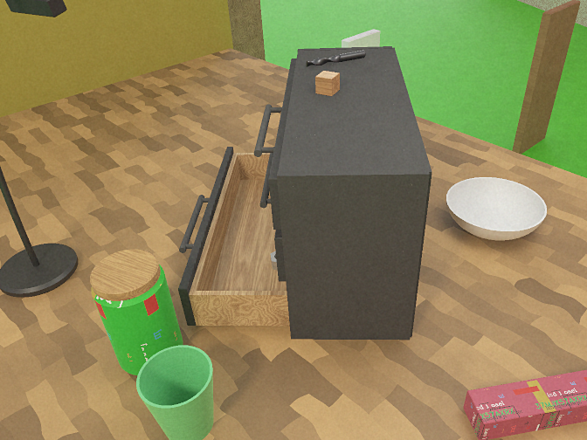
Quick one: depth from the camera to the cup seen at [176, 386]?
around 62.1 centimetres

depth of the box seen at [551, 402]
around 57.3 centimetres

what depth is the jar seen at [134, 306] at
around 60.2 centimetres

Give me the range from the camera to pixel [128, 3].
around 147.9 centimetres

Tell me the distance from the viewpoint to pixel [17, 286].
around 80.9 centimetres

